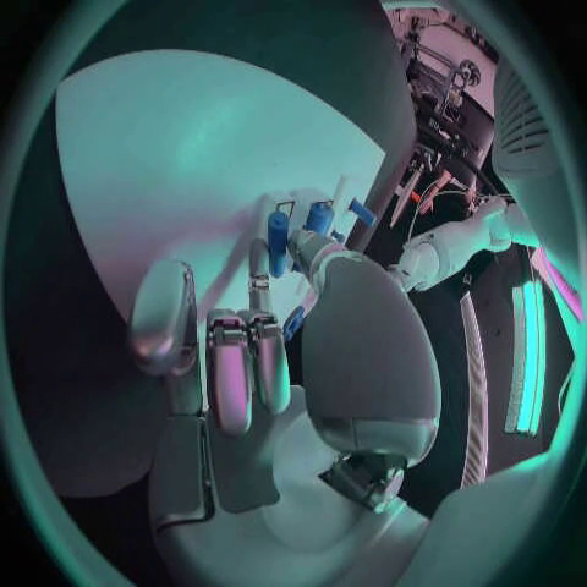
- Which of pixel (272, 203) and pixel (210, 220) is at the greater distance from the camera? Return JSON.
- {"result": "pixel (272, 203)"}
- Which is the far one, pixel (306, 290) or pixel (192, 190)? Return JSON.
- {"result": "pixel (306, 290)"}
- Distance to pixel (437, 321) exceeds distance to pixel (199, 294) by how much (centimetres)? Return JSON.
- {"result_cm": 136.4}
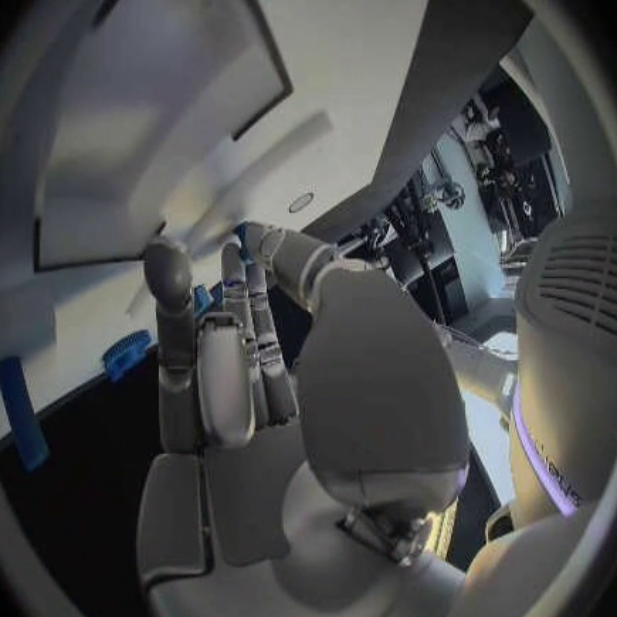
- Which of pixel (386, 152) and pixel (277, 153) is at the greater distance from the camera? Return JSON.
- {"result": "pixel (386, 152)"}
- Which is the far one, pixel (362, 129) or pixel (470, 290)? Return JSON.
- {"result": "pixel (470, 290)"}
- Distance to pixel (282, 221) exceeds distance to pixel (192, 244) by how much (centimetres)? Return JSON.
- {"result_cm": 6.6}
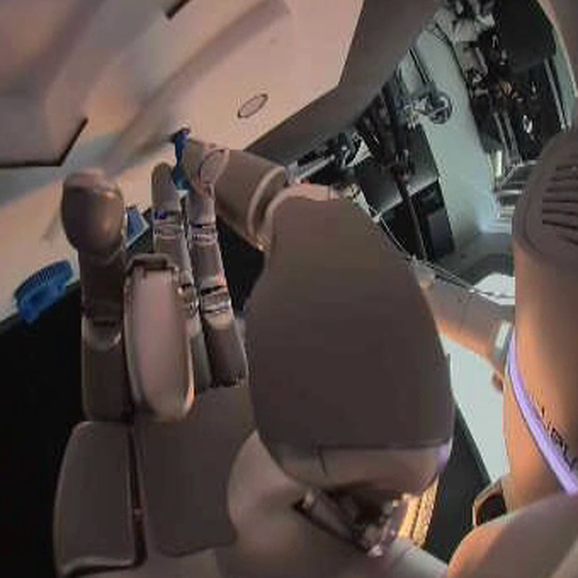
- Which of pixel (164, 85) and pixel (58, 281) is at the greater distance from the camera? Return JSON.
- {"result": "pixel (58, 281)"}
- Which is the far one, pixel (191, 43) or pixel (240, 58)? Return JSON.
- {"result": "pixel (240, 58)"}
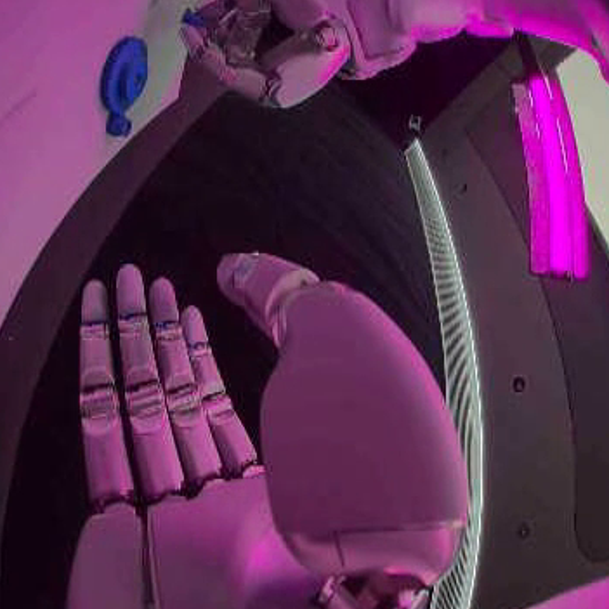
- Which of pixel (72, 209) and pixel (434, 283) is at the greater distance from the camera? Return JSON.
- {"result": "pixel (434, 283)"}
